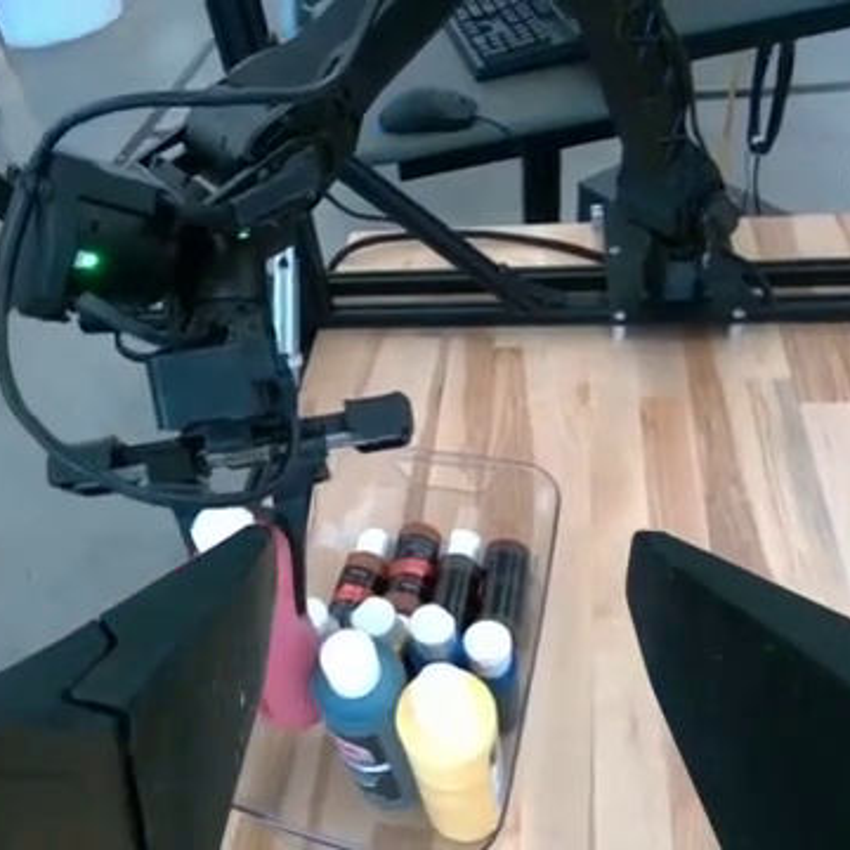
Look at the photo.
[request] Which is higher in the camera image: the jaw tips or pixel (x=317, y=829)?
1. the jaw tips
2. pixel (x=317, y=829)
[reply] 1
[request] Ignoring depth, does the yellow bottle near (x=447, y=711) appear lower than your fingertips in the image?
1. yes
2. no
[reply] 1
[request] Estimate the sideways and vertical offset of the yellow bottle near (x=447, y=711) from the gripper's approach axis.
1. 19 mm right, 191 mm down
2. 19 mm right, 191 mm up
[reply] 1
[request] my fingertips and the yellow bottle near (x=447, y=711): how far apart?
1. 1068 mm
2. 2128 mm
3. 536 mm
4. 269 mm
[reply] 4
